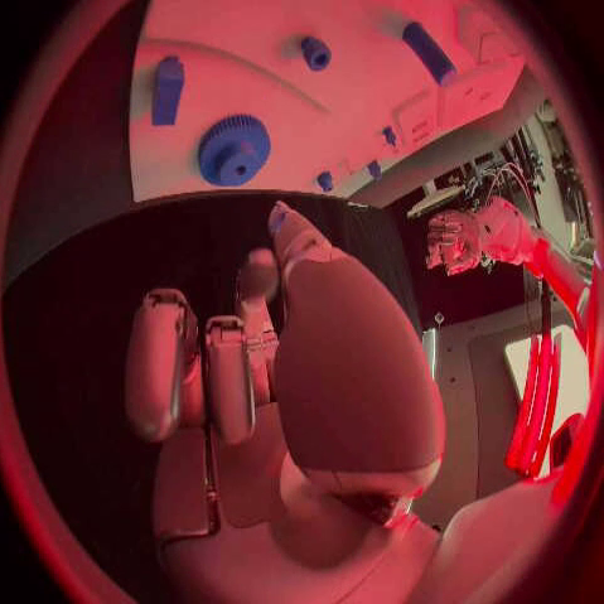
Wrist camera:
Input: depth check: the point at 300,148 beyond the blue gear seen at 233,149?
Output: Yes.
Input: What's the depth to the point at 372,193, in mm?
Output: 404 millimetres.
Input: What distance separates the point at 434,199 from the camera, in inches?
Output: 47.5 inches.
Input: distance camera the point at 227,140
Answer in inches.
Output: 3.6 inches.
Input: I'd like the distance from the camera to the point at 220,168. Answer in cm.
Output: 10.2 centimetres.
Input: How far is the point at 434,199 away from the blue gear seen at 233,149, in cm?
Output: 182.8 centimetres.
